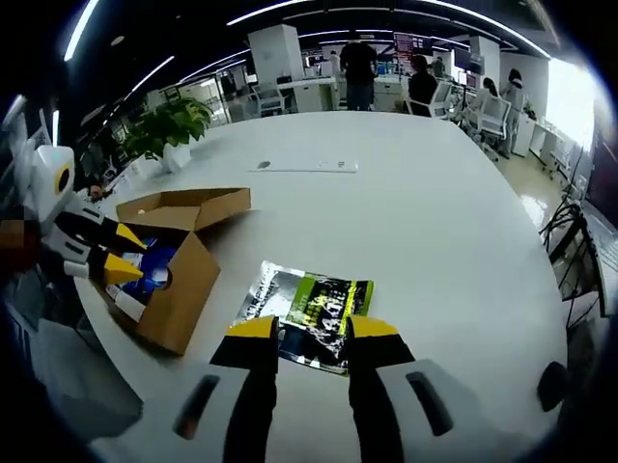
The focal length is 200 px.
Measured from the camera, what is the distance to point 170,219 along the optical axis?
30.7 centimetres

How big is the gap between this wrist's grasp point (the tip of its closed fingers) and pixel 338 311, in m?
0.11

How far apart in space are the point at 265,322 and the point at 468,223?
370 mm

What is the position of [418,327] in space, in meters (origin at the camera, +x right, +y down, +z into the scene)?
(0.128, 0.117, 0.194)

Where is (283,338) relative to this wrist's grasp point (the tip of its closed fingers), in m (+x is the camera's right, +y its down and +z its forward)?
(-0.042, 0.074, 0.085)

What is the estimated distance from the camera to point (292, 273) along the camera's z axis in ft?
0.91

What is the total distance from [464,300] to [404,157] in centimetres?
39.3

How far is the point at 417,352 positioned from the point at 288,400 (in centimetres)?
15.2

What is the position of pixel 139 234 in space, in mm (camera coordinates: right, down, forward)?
(-345, 14, 306)

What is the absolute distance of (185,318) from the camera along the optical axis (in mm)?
217

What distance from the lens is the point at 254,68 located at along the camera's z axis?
426.6cm

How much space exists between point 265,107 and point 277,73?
238.2cm

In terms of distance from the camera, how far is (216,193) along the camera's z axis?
390mm

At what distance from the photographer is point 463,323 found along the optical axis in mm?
179

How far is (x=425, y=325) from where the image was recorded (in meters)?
0.19

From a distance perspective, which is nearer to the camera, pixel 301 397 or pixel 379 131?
pixel 301 397

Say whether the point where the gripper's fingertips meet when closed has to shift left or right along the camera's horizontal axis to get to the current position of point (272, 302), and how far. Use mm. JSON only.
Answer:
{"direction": "left", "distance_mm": 59}

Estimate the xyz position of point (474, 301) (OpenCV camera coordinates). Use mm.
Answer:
(222, 99, 193)

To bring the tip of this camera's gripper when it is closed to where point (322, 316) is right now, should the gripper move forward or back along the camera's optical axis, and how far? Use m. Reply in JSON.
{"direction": "forward", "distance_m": 0.099}

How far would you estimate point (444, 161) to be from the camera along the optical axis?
17.35 inches

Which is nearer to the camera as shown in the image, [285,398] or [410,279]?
[285,398]

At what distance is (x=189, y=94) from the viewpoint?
177.82 inches

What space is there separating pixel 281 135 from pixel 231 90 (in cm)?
591.9

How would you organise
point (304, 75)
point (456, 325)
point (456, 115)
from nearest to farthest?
point (456, 325)
point (456, 115)
point (304, 75)

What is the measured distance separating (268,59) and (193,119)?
208.42 inches

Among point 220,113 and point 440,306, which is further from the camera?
point 220,113

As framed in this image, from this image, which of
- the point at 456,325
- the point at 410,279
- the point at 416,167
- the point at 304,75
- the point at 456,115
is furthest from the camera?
the point at 304,75
